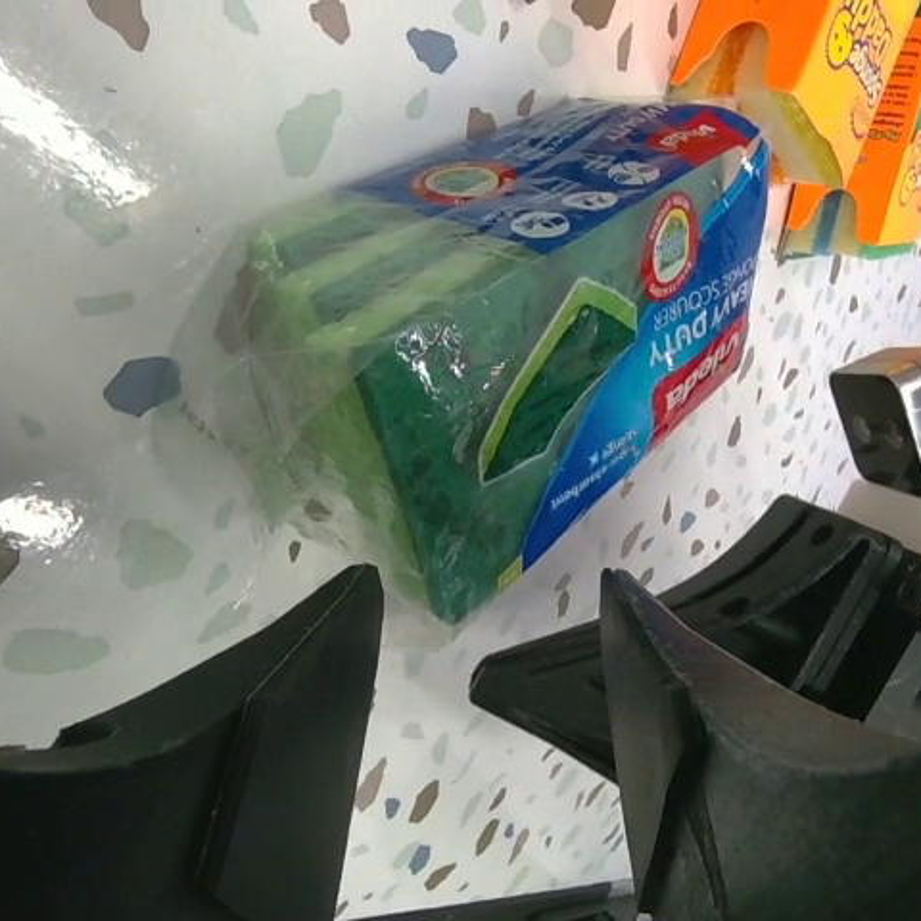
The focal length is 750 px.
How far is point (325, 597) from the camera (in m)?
0.128
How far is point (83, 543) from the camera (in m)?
0.154
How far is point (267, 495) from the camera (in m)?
0.180
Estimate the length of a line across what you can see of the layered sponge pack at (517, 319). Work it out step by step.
Actual span ≈ 9.2 cm
Edges: (379, 174), (643, 452)
Span in the image = √((643 - 379)² + (452 - 174)²) = 383 px
